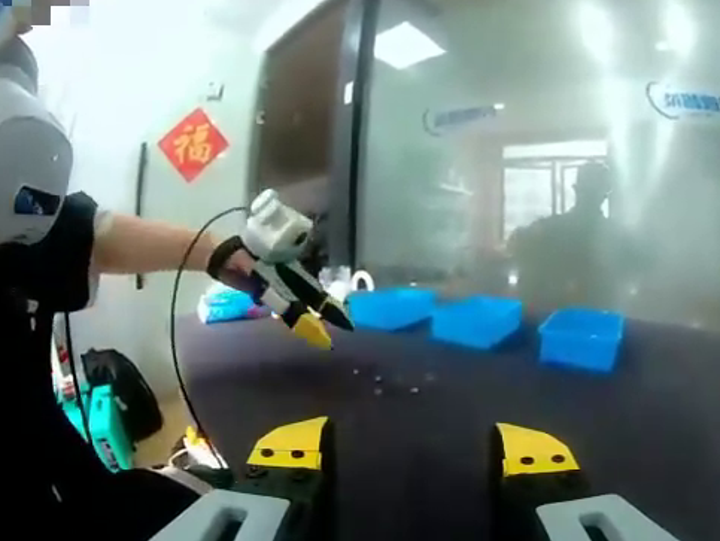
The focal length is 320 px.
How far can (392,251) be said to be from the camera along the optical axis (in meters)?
1.014

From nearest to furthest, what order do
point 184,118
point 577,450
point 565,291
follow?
point 577,450, point 565,291, point 184,118

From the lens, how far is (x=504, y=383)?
32.1 cm

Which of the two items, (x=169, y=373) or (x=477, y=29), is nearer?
(x=477, y=29)

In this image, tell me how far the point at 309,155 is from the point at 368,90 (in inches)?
19.34

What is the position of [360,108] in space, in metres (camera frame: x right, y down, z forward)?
(-0.021, -0.594, 1.056)

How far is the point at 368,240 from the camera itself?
42.99 inches

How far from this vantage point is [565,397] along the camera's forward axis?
26.6 cm

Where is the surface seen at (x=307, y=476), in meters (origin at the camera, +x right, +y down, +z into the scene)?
(-0.017, 0.055, 0.073)

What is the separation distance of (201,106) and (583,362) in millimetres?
2061

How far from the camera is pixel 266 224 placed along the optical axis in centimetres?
36.8

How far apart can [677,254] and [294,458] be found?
756 mm

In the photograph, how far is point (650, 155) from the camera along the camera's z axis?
42.9 cm

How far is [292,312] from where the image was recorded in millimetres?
349

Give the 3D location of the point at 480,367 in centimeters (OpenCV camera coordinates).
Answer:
(15.4, 12.8, 37.7)

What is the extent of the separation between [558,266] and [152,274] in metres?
1.858

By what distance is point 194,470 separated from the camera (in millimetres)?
382

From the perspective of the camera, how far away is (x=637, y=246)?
48.3 cm

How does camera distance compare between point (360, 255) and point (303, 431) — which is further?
point (360, 255)

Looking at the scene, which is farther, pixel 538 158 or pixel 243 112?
pixel 243 112

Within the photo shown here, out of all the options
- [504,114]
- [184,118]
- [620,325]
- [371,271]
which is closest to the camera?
[620,325]

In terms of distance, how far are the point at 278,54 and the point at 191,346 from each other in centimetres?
194.0

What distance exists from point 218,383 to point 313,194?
1194 millimetres
